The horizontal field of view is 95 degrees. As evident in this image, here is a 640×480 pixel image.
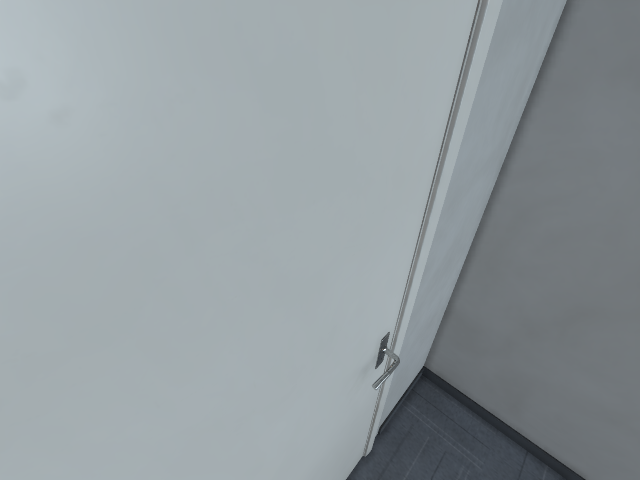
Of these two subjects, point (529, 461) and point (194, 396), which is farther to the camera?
point (529, 461)

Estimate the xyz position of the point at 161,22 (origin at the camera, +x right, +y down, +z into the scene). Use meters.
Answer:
(-0.094, -0.130, 0.176)

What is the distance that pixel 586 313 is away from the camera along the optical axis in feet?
3.58

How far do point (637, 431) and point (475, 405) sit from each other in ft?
2.17

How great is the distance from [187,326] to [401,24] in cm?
40.1

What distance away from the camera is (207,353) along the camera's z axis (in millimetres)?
327

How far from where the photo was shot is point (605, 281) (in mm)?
1008

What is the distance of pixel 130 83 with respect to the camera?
177mm

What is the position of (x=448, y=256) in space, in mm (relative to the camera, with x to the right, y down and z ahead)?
(459, 59, 1052)

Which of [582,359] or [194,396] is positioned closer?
[194,396]

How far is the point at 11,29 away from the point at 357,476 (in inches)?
73.20

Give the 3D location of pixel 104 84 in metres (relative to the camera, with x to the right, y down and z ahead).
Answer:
(-0.123, -0.089, 0.168)

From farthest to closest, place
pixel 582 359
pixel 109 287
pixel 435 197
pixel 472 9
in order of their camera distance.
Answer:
1. pixel 582 359
2. pixel 435 197
3. pixel 472 9
4. pixel 109 287

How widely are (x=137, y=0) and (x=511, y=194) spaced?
4.053 ft

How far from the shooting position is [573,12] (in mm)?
799

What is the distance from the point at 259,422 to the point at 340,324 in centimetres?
21.5

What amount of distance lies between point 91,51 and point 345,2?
214 millimetres

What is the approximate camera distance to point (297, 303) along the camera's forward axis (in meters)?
0.42

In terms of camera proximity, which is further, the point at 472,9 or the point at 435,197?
the point at 435,197

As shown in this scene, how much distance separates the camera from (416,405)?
1.73 meters

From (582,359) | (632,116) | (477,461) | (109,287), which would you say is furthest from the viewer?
(477,461)

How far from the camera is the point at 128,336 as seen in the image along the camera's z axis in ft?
0.81

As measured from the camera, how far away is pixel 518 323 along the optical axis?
1292 mm
